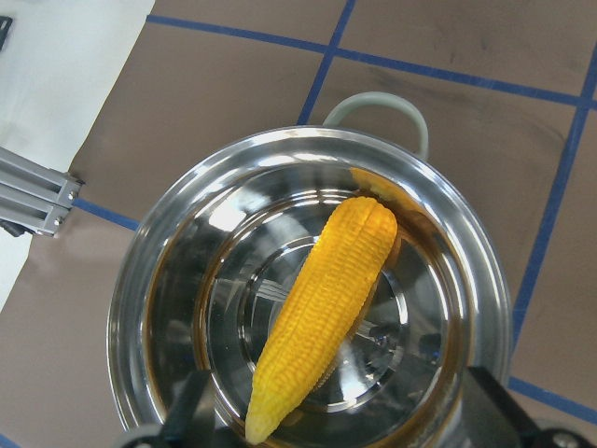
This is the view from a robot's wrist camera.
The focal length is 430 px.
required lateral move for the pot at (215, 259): left
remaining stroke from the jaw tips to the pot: 7 in
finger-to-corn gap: 5 in
